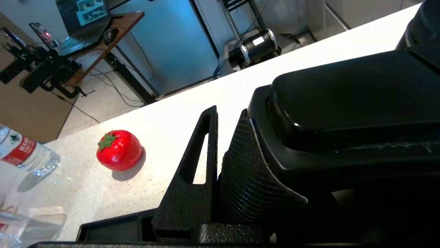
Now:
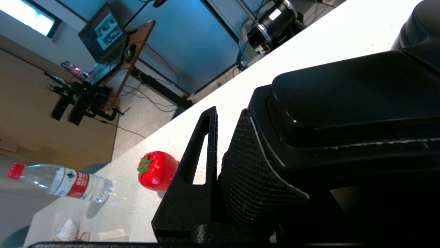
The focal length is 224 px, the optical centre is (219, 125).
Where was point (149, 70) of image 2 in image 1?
[124, 60]
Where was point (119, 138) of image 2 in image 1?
[70, 122]
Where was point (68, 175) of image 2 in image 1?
[12, 137]
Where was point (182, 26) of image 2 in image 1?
[169, 27]
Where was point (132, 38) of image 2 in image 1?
[116, 22]
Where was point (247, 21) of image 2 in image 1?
[231, 41]
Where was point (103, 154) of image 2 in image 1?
[48, 133]
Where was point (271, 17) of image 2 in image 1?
[255, 42]
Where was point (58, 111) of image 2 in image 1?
[8, 73]
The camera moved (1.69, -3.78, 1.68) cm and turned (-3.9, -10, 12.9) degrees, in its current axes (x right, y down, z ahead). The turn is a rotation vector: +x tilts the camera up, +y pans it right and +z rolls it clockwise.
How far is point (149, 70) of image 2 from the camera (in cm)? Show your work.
Match in image 1: (124, 60)
Lens distortion: small
Without the rotation = (124, 60) rotated by (3.9, 10, -12.9) degrees = (153, 66)
Disparity in x = 153 − 149 = 4 px, too small to triangulate
Estimated depth ≈ 173.4 cm
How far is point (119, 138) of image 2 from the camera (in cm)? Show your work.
Match in image 1: (70, 122)
Lens distortion: small
Without the rotation = (70, 122) rotated by (3.9, 10, -12.9) degrees = (122, 134)
Disparity in y = 134 − 138 = -4 px, too small to triangulate
Estimated depth ≈ 254.8 cm
